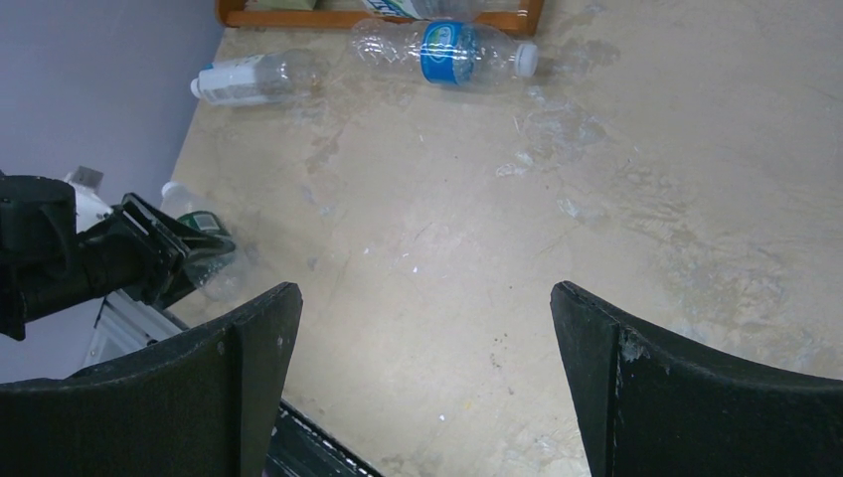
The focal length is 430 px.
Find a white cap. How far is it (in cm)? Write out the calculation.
Position in the image: (528, 50)
Edges: (526, 43), (526, 77)
Apparent span = 77 - 43 = 34 px
Physical span ~ 3.2 cm
Distance from the camera = focal length * physical span / apparent span = 430 * 3.2 / 34 = 40.5 cm
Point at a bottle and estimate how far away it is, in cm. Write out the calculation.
Position in the image: (252, 79)
Edges: (255, 55), (262, 104)
Apparent span = sqrt((262 - 255)**2 + (104 - 55)**2) = 49 px
Physical span ~ 6.3 cm
Distance from the camera = focal length * physical span / apparent span = 430 * 6.3 / 49 = 55.3 cm
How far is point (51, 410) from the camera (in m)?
0.051
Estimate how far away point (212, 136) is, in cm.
67.3
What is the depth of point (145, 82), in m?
0.632
